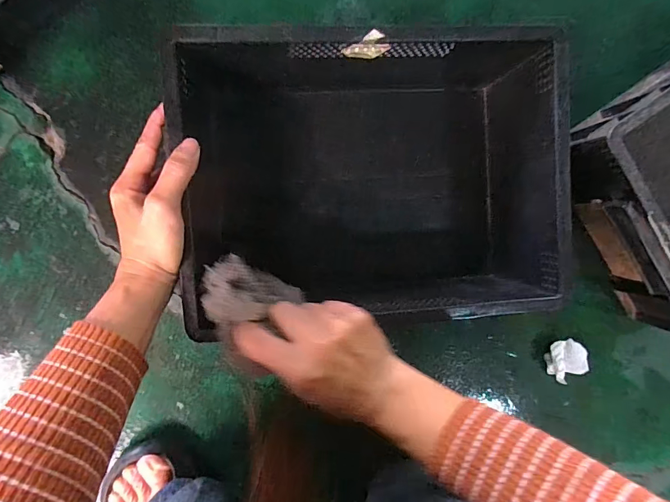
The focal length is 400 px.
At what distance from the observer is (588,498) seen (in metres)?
0.215

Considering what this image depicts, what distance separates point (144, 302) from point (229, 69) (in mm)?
228

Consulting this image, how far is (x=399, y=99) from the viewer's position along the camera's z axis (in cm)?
42.5

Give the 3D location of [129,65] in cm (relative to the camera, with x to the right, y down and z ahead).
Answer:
(-21.4, -19.3, 41.6)

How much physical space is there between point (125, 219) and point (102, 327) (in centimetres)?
8.3

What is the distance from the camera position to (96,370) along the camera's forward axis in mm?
256

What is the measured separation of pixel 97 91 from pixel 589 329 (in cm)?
61.6

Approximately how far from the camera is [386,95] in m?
0.421

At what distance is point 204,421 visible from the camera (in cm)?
43.8

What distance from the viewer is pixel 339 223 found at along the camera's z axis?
0.443 meters

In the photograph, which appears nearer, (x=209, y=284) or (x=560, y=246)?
(x=209, y=284)

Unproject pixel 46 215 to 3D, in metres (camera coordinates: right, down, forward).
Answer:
(-0.295, -0.036, 0.407)

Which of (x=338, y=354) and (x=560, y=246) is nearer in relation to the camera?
(x=338, y=354)

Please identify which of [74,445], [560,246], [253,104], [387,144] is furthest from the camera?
[387,144]

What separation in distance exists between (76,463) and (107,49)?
15.04 inches

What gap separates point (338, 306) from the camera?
0.985 ft

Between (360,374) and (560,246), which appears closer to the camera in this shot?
(360,374)

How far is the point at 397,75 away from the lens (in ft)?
1.371

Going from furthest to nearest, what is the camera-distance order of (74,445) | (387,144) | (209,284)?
1. (387,144)
2. (209,284)
3. (74,445)

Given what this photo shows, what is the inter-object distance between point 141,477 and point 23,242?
0.878ft

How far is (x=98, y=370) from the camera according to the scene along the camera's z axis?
257mm

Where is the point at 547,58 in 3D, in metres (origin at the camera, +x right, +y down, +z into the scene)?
(0.186, -0.169, 0.350)

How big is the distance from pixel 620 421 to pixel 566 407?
3.29 inches
